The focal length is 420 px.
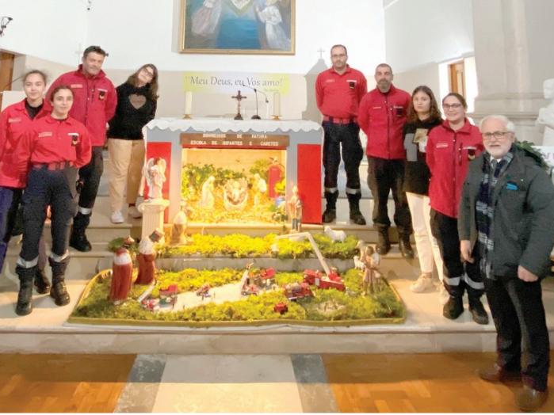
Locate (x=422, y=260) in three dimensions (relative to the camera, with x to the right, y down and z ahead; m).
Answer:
(1.09, 0.40, 3.17)

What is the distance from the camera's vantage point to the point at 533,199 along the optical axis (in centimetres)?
191

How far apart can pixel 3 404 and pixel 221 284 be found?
151 centimetres

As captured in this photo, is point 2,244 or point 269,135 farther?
point 269,135

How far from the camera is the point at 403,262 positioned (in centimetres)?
360

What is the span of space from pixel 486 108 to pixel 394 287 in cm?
222

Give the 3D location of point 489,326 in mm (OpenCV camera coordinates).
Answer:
(1331, 747, 2628)

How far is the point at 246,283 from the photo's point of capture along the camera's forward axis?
3.15 m

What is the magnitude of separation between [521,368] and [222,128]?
2.92m

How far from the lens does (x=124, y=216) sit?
410cm

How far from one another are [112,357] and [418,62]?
5464 mm

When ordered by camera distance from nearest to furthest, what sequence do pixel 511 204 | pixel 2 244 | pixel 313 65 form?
pixel 511 204 → pixel 2 244 → pixel 313 65

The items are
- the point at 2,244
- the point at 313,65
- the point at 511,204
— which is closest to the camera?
the point at 511,204

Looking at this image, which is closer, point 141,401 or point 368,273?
point 141,401

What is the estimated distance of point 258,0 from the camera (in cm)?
638

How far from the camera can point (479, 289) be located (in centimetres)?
266

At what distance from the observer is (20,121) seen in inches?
105

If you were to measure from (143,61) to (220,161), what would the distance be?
312 centimetres

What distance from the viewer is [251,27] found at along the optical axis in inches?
252

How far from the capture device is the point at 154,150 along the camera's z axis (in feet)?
12.5

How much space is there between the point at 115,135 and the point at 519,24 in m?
3.93

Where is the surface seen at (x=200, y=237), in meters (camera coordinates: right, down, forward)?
(-0.67, 0.27, 3.72)
